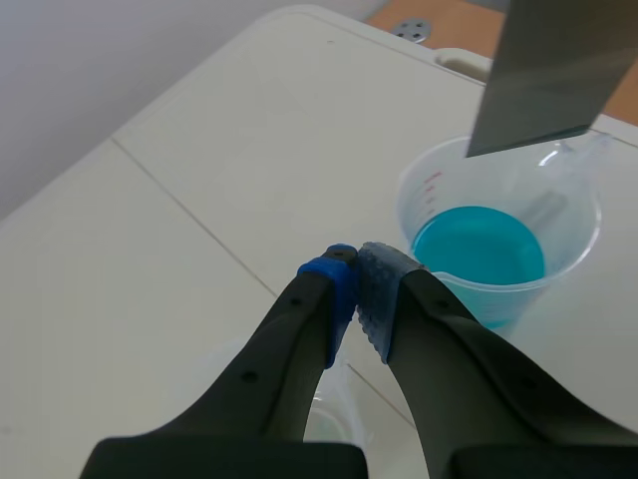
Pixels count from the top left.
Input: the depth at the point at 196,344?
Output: 29 centimetres
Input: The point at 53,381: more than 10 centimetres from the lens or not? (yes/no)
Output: yes
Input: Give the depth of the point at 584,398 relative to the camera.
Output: 22 centimetres
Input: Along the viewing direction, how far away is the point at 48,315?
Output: 33 centimetres
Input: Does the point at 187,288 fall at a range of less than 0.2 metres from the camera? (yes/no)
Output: no
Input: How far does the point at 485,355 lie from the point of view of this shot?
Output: 7 centimetres
